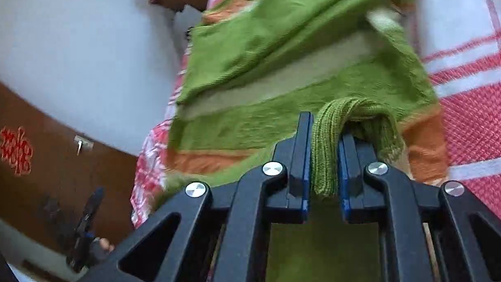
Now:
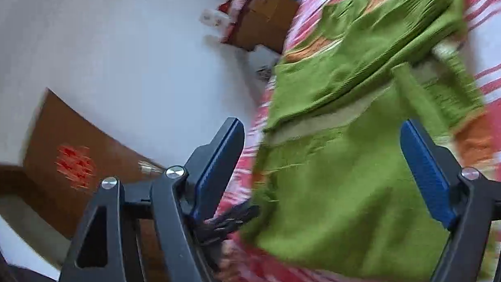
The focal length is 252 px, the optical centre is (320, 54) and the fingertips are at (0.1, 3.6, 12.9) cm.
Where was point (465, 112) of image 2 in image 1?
[410, 108]
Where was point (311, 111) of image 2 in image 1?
[223, 83]
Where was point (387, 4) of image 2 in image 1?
out of view
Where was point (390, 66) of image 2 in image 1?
[309, 33]
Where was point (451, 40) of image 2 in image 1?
[392, 7]
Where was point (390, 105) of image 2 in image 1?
[310, 85]
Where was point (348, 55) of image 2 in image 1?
[266, 18]
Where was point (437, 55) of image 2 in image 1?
[371, 24]
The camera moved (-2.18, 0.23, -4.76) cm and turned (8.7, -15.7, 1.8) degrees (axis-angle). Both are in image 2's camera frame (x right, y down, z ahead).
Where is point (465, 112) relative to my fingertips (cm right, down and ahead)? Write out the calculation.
Match in image 1: (410, 108)
Lens distortion: too large to triangulate
Depth by eye: about 14.3 cm
Right of the camera: about 9.5 cm
Down from the camera: about 3.8 cm
From the fingertips = (right, down, depth) - fingertips = (9.5, 3.8, 14.3) - (0.1, 3.6, 12.9) = (9.4, 0.2, 1.4) cm
Between the fingers? no
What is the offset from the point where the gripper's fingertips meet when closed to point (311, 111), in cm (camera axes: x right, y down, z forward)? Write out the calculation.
Match in image 1: (223, 83)
Lens distortion: too large to triangulate
Depth by eye: about 33.4 cm
Right of the camera = (x - centre x) * depth / focal length = (311 - 320) * 33.4 / 252 = -1.2 cm
Down from the camera = (y - centre y) * depth / focal length = (111 - 54) * 33.4 / 252 = 7.6 cm
From the fingertips = (right, down, depth) - fingertips = (-1.2, 7.6, 33.4) - (0.1, 3.6, 12.9) = (-1.3, 4.0, 20.5) cm
Between the fingers? no
